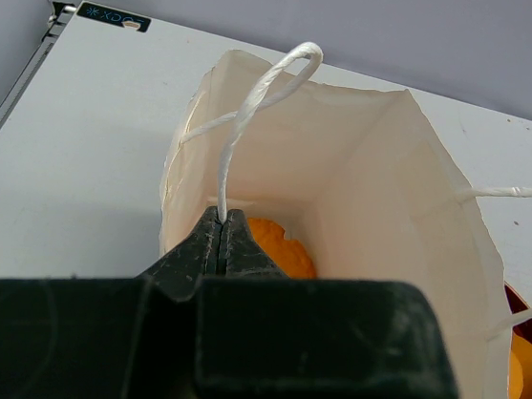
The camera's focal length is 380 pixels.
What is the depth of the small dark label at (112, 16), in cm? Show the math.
Physical size ≈ 11.1 cm
Edges: (80, 8), (148, 25)
Size in pixels = √((148 − 80)² + (25 − 8)²) = 70 px
Depth = focal length × physical size ÷ size in pixels = 380 × 11.1 ÷ 70 = 60.3 cm
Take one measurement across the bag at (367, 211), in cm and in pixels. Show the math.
Physical size ≈ 18.3 cm
Edges: (182, 122), (503, 277)
Size in pixels = √((503 − 182)² + (277 − 122)²) = 356 px
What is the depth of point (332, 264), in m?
0.335
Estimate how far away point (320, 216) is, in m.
0.359
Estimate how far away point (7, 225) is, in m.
0.408
